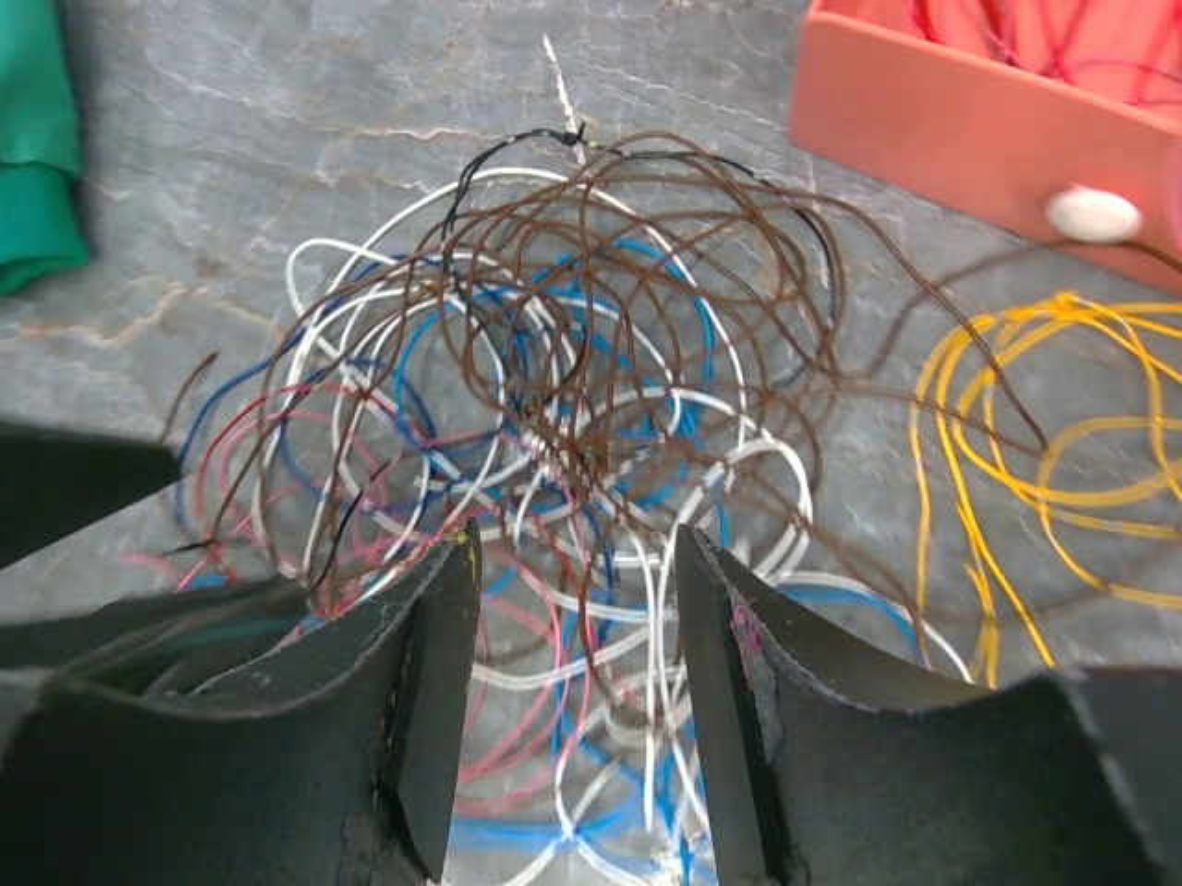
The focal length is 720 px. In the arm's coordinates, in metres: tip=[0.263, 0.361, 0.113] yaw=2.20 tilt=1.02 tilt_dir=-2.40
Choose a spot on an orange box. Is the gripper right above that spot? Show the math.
Orange box: pixel (987, 137)
Spot straight below the gripper: (630, 548)
Gap right in the image ≈ 0.104 m
Gap up in the image ≈ 0.110 m
Image right, in the arm's axes = (cos(yaw), sin(yaw)) = (cos(2.20), sin(2.20)) = (-0.589, 0.808)
Image up, in the arm's axes = (-sin(yaw), cos(yaw)) = (-0.808, -0.589)
Move = gap right × image right + gap up × image up = 0.104 × (-0.589, 0.808) + 0.110 × (-0.808, -0.589) = (-0.150, 0.019) m
Goal = tip + move = (0.263, 0.361) + (-0.150, 0.019) = (0.113, 0.380) m
Distance to move = √((-0.150)² + 0.019²) = 0.151 m
Lined up (within 0.02 m)? 0.151 ≥ 0.02, so no
